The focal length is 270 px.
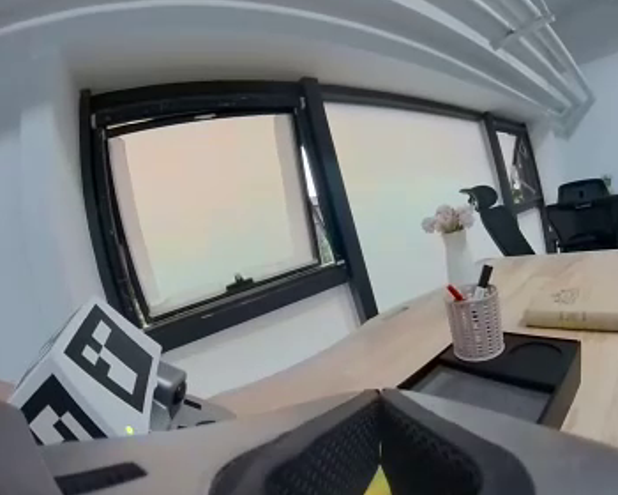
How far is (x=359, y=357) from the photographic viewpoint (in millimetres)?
641

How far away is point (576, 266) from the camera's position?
62.6cm

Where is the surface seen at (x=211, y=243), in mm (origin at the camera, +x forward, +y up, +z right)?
(1170, 20, -423)

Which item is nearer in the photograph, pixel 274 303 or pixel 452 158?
pixel 274 303

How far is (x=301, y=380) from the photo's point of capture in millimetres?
623

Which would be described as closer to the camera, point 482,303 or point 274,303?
point 482,303

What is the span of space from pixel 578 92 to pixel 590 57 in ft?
2.39

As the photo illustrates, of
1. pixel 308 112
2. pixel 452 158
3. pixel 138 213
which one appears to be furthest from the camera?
pixel 452 158

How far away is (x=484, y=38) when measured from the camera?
114.6 cm

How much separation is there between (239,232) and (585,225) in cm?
197.4

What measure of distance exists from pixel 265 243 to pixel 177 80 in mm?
780

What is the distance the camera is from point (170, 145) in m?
1.09

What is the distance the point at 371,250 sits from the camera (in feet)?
4.37

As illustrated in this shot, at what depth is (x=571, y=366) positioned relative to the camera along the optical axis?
0.21 meters

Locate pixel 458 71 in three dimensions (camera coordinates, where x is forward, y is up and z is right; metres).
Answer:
(1.311, 1.119, 0.856)

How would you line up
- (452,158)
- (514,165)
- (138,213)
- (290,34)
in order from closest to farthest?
1. (290,34)
2. (138,213)
3. (452,158)
4. (514,165)

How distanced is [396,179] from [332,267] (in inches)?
26.45

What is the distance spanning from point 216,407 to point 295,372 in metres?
0.51

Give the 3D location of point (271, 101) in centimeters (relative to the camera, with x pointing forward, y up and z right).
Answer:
(111.1, 62.6, -18.5)

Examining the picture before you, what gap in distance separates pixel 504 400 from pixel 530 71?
2.62 meters

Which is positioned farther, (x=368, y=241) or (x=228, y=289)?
(x=368, y=241)

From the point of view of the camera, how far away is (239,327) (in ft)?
3.52

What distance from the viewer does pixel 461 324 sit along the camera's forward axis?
0.33 m
